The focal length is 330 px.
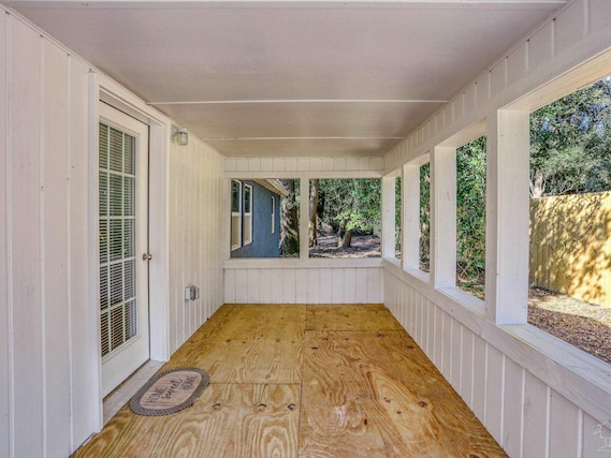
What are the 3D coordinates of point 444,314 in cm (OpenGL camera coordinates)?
(111, -69, -261)

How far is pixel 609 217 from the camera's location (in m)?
3.70

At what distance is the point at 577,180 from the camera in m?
5.71

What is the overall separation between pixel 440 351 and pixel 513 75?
2050mm

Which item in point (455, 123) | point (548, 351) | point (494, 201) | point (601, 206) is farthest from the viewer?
point (601, 206)

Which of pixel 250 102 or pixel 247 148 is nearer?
pixel 250 102

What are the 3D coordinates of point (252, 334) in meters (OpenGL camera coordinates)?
(-0.57, -1.15, -3.61)

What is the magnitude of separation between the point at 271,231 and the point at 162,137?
786 centimetres

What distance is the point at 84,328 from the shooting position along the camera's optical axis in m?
1.89

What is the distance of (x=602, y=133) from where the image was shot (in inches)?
212

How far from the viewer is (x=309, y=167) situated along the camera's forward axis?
4.84m

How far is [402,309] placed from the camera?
385cm

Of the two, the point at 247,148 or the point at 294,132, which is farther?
the point at 247,148

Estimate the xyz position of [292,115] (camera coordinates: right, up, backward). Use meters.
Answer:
(-0.11, 0.98, -2.84)

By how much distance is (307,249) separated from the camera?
495cm

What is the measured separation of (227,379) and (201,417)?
0.51m

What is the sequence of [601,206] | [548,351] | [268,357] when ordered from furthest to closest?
[601,206], [268,357], [548,351]

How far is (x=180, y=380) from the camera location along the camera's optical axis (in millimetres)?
2579

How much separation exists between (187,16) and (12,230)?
3.90 feet

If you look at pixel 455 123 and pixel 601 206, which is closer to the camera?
pixel 455 123

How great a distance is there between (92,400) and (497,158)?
2.71m

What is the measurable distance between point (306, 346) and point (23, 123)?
8.87ft

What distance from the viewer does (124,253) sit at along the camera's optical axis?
8.48 ft
